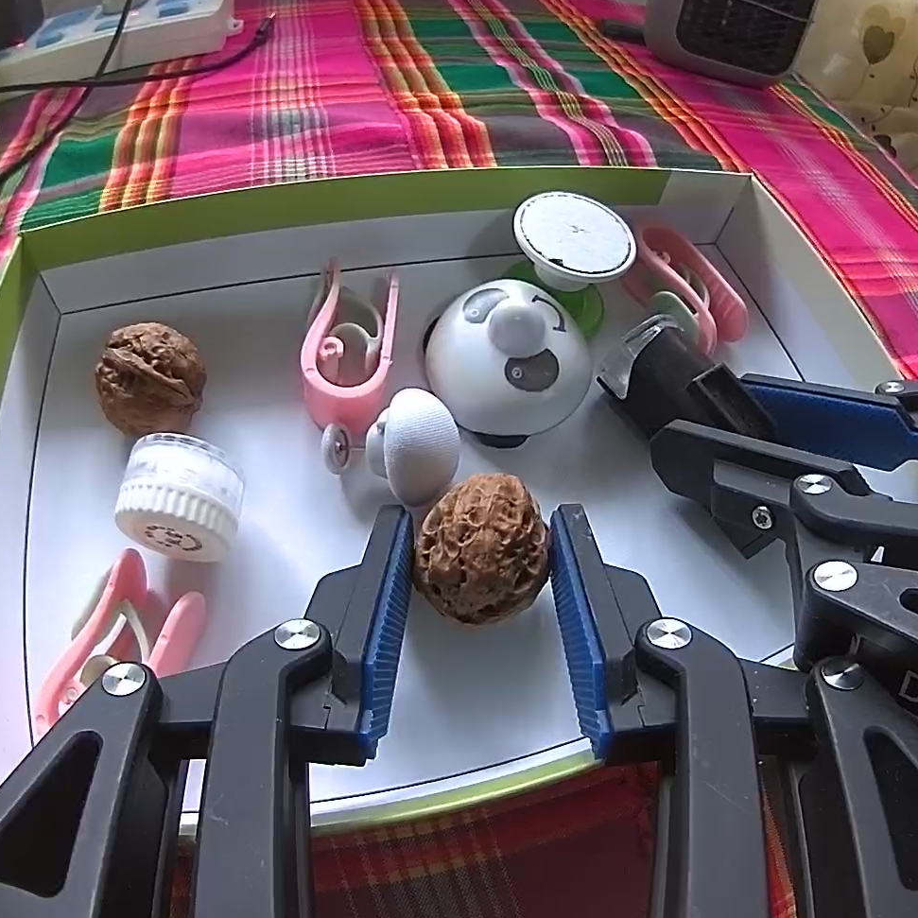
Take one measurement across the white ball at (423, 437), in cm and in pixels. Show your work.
Real span ≈ 2.1 cm
Edge pixels: (387, 486), (446, 408)
Span in the image = √((446 − 387)² + (486 − 408)²) = 98 px
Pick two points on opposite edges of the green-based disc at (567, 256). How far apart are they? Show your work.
Real span ≈ 2.9 cm
Edge pixels: (513, 230), (615, 280)
Span in the image = √((615 − 513)² + (280 − 230)²) = 114 px
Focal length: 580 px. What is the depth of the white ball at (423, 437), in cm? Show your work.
Depth = focal length × real span ÷ span in the image = 580 × 2.1 ÷ 98 = 12.4 cm
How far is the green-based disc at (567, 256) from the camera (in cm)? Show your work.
Depth = focal length × real span ÷ span in the image = 580 × 2.9 ÷ 114 = 14.8 cm
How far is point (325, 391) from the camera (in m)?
0.13
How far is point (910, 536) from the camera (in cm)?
7.5
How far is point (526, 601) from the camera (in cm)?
10.5
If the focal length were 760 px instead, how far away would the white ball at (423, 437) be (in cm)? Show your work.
Depth = focal length × real span ÷ span in the image = 760 × 2.1 ÷ 98 = 16.3 cm
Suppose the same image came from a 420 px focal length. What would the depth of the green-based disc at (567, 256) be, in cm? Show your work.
Depth = focal length × real span ÷ span in the image = 420 × 2.9 ÷ 114 = 10.7 cm
